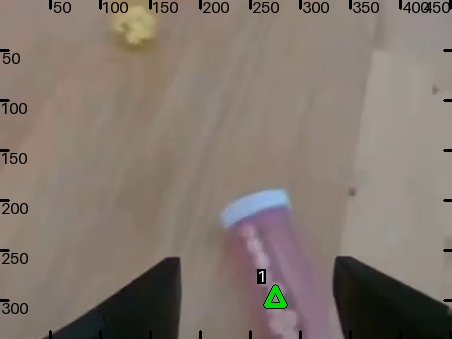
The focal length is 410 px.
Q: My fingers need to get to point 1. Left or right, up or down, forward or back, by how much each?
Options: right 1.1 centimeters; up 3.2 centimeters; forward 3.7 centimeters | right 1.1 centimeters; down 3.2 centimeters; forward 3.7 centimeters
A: right 1.1 centimeters; down 3.2 centimeters; forward 3.7 centimeters
